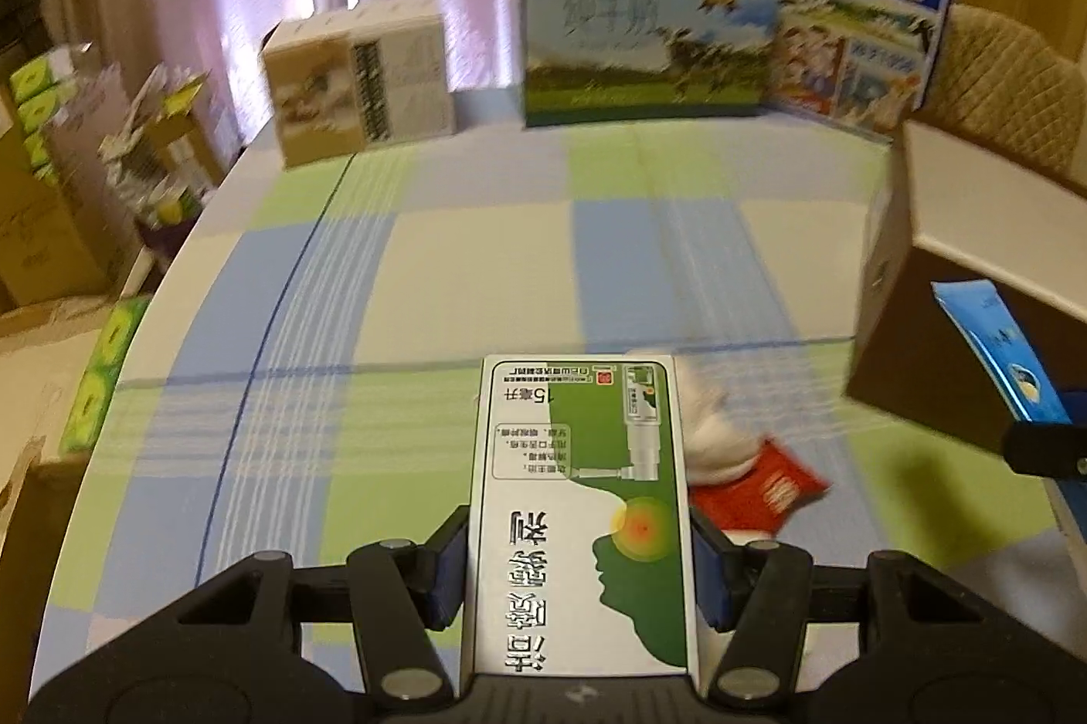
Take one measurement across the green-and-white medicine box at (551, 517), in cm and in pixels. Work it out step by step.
Real size: about 5.2 cm
Endpoints: (471, 522), (687, 511)
Size in the image = sqrt((687 - 471)^2 + (522 - 511)^2) = 216 px
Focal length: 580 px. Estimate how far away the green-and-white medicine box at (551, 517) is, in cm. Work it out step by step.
Depth = focal length * real size / size in the image = 580 * 5.2 / 216 = 14.0 cm
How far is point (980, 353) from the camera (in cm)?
17.9
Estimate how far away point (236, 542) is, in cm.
26.0
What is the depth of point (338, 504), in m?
0.281
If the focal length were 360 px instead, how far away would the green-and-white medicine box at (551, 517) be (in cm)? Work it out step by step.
Depth = focal length * real size / size in the image = 360 * 5.2 / 216 = 8.7 cm
